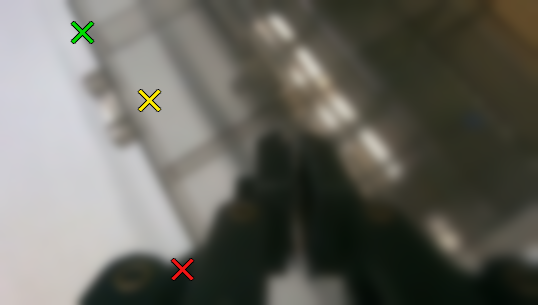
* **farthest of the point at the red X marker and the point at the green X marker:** point at the green X marker
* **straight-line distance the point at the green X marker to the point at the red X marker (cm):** 23.2
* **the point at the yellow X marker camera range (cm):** 22.0
